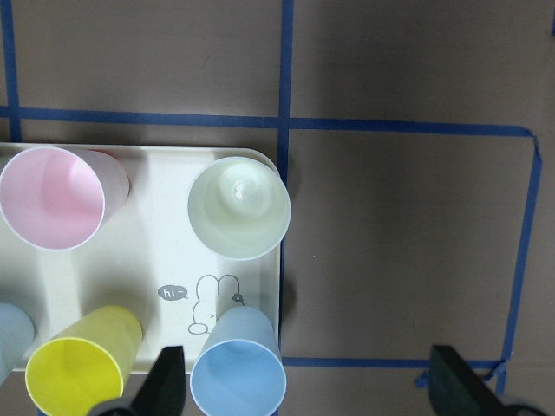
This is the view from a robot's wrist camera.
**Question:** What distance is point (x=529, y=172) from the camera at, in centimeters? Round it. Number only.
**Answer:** 38

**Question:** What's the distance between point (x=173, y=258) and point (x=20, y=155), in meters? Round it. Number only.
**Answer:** 0.16

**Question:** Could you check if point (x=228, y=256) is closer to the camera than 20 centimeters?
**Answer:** no

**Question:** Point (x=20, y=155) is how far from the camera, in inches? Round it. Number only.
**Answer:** 11

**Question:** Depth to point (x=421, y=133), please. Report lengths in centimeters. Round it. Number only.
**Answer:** 37

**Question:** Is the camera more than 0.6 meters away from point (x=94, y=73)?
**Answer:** no

